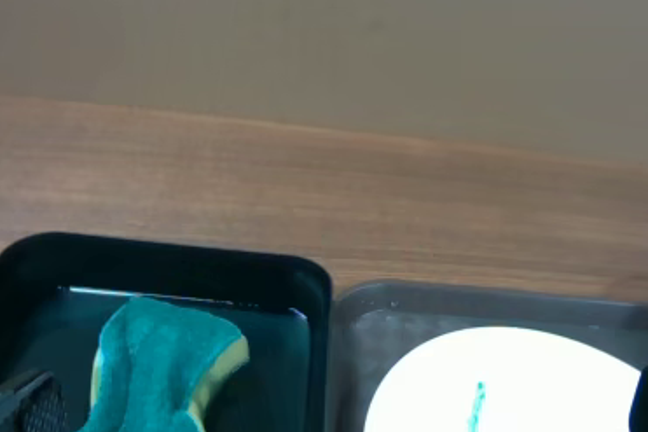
- In terms of the image's left and right, which way does the sponge at column 172, row 350 go to reach the smaller black tray at column 25, row 320?
A. right
B. left
- B
- Determine whether a 10 in forward translation of the gripper leaves the fingertips short of the point level with the smaller black tray at column 25, row 320.
A. Yes
B. No
- B
- Would a 10 in advance along the gripper axis leave the fingertips short of the level of the sponge at column 172, row 350?
A. No
B. Yes
- A
